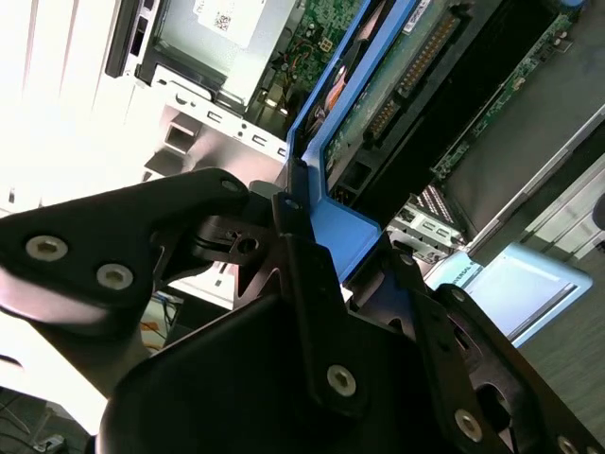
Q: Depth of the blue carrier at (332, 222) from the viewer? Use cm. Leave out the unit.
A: 12.9
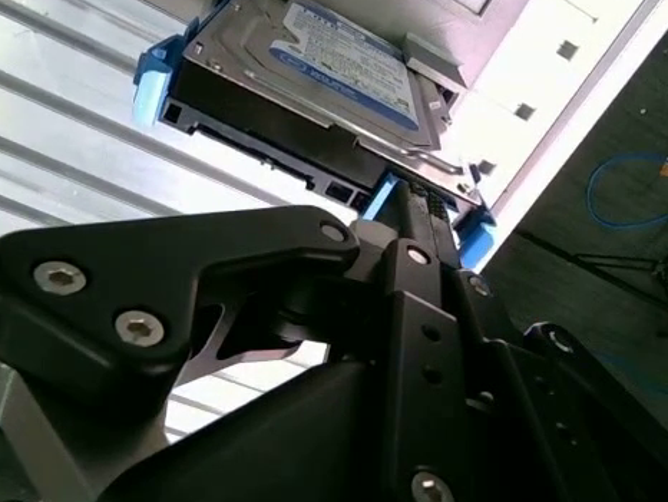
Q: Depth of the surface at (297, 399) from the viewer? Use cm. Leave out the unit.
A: 8.0
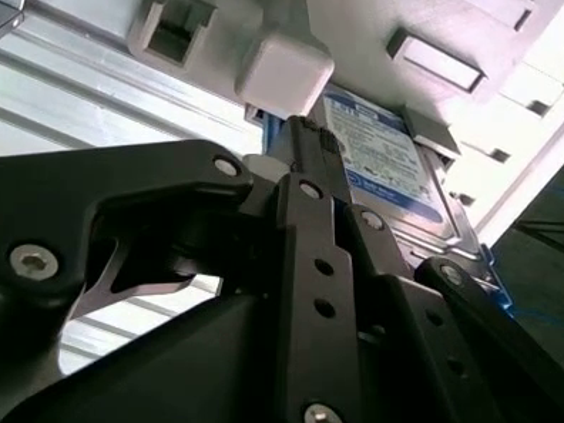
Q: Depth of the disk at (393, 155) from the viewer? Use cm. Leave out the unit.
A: 29.6
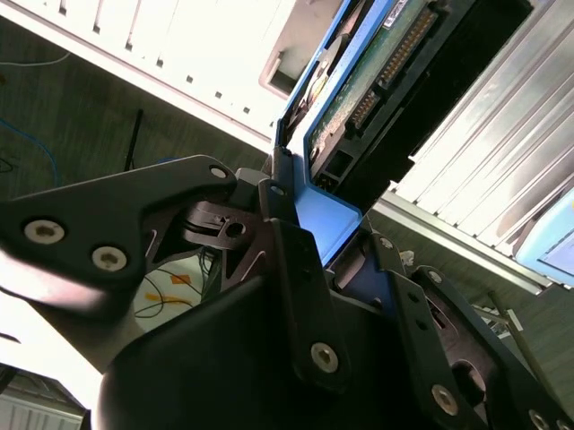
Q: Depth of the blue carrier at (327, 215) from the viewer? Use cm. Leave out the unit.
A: 13.6
